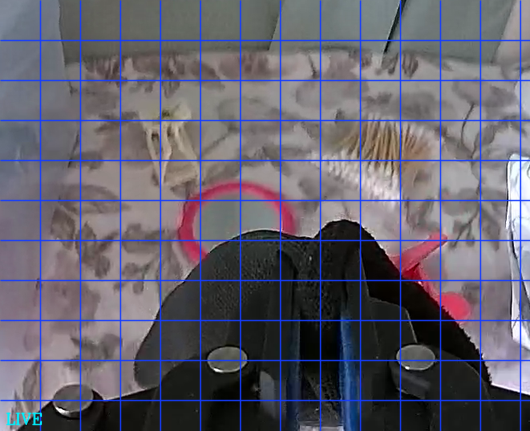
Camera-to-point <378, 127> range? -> 349 millimetres
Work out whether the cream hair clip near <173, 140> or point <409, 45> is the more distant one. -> point <409, 45>
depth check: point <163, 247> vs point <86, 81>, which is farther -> point <86, 81>
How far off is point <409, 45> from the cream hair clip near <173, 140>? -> 240 millimetres
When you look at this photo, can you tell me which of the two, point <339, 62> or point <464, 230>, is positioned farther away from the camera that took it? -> point <339, 62>
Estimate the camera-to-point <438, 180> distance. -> 346 millimetres
